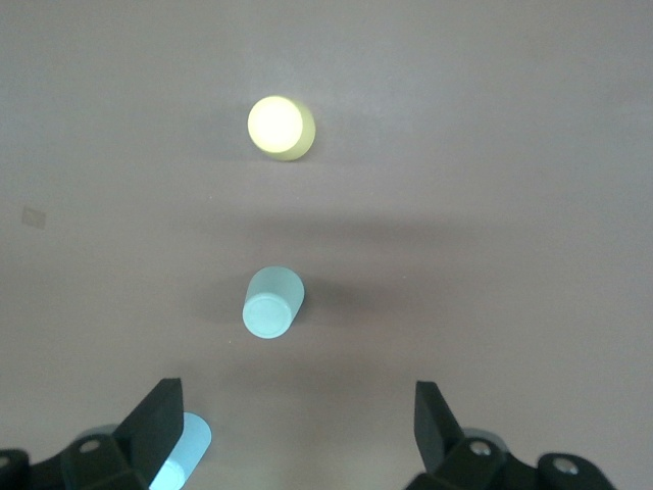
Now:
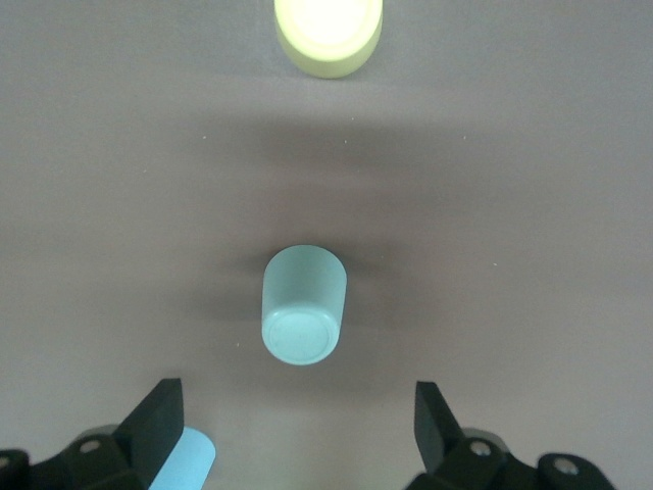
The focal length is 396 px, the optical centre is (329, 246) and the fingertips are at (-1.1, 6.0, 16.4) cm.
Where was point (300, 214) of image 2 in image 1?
[271, 246]
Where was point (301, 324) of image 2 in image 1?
[266, 307]
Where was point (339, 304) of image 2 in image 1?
[297, 299]
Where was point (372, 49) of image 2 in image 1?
[310, 144]
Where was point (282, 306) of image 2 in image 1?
[254, 297]
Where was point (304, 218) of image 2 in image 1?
[274, 248]
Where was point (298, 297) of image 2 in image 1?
[265, 291]
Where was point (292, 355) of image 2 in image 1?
[262, 330]
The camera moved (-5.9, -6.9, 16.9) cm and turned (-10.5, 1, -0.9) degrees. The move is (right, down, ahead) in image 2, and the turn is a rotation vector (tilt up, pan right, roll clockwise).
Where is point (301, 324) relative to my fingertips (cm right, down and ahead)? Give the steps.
In image 1: (266, 307)
Lens distortion: small
With the camera's turn undone = (266, 307) rotated by (10.5, -1, 0.9) degrees = (259, 233)
Shift in y = 233 − 324 = -91 px
Pixels from centre = 233 − 246 = -13 px
Depth = (focal length × move down − pixels from centre × move ahead) ÷ shift = (396 × (-6.9) − (-13) × 16.9) ÷ (-91) = (-2732.4 − (-219.7)) ÷ (-91) = -2512.7 ÷ (-91) = 27.6 cm
Right of the camera = (x − centre x) × depth ÷ focal length = (301 − 329) × 27.6 ÷ 396 = -2.0 cm
Down from the camera = (y − centre y) × depth ÷ focal length = (324 − 246) × 27.6 ÷ 396 = 5.4 cm
Offset = (right, down, depth) − fingertips = (-2.0, 5.4, 27.6) − (-1.1, 6.0, 16.4) = (-0.9, -0.6, 11.2) cm
If I closed now, would that point be between the fingertips? no
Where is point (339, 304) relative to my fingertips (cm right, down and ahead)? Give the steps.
In image 1: (297, 299)
Lens distortion: small
With the camera's turn undone = (297, 299) rotated by (10.5, -1, 0.9) degrees = (290, 226)
Shift in y = 226 − 304 = -78 px
Pixels from centre = 226 − 246 = -20 px
Depth = (focal length × move down − pixels from centre × move ahead) ÷ shift = (396 × (-6.9) − (-20) × 16.9) ÷ (-78) = (-2732.4 − (-338)) ÷ (-78) = -2394.4 ÷ (-78) = 30.7 cm
Right of the camera = (x − centre x) × depth ÷ focal length = (339 − 329) × 30.7 ÷ 396 = 0.8 cm
Down from the camera = (y − centre y) × depth ÷ focal length = (304 − 246) × 30.7 ÷ 396 = 4.5 cm
Offset = (right, down, depth) − fingertips = (0.8, 4.5, 30.7) − (-1.1, 6.0, 16.4) = (1.9, -1.5, 14.3) cm
If I closed now, would that point be between the fingertips? no
